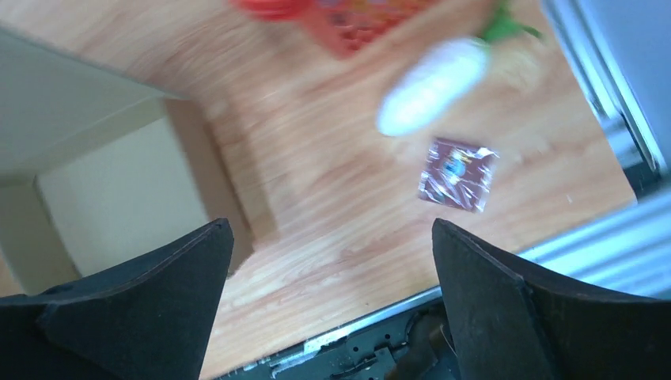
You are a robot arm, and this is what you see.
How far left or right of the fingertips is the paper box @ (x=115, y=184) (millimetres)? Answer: Looks like 267 mm to the left.
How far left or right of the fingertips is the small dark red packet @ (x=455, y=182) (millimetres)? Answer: Looks like 138 mm to the right.
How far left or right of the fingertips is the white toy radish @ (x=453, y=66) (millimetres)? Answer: Looks like 117 mm to the right.
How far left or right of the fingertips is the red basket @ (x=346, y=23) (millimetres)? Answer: Looks like 16 mm to the right.
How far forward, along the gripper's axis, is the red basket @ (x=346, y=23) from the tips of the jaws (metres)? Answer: Estimated 0.191 m.
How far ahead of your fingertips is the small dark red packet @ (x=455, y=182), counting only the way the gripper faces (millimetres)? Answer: It's 157 mm.
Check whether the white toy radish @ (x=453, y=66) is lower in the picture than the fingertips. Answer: No.
